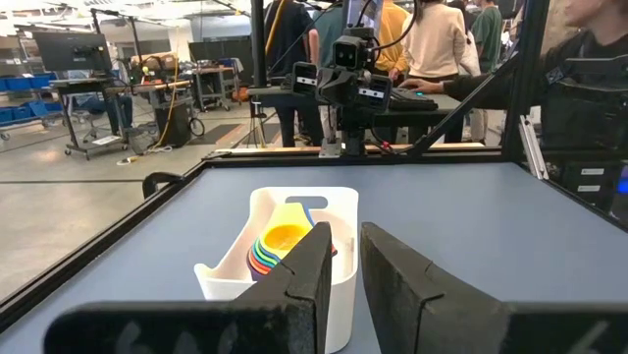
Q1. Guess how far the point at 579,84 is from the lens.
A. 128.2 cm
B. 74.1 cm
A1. B

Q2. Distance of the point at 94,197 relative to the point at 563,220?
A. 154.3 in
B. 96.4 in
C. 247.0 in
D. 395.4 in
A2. A

